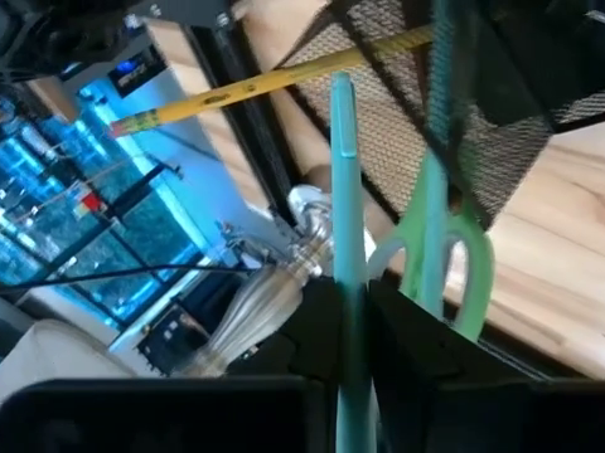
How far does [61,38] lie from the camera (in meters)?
0.276

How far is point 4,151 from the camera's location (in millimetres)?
3684

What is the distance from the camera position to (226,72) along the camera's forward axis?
0.414 m

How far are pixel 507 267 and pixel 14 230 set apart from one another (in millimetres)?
4622

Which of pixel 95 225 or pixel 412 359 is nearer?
pixel 412 359

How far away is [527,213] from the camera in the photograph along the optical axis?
27.3cm

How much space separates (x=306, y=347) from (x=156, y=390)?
3.6cm

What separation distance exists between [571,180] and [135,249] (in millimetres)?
4729

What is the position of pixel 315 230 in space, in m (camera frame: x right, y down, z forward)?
(0.014, 0.005, 0.423)

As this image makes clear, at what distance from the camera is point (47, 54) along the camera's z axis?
0.280m

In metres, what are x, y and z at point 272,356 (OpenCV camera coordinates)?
(-0.005, 0.021, 0.066)

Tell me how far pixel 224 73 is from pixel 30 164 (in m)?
4.169

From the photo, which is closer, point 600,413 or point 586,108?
point 600,413

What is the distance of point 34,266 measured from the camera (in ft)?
13.532

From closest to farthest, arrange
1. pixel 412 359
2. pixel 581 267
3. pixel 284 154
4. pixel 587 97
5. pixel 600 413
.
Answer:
pixel 600 413 < pixel 412 359 < pixel 587 97 < pixel 581 267 < pixel 284 154

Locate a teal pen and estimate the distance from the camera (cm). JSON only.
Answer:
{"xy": [347, 252], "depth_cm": 10.0}

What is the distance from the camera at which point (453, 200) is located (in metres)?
0.150

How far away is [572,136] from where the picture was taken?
213 millimetres
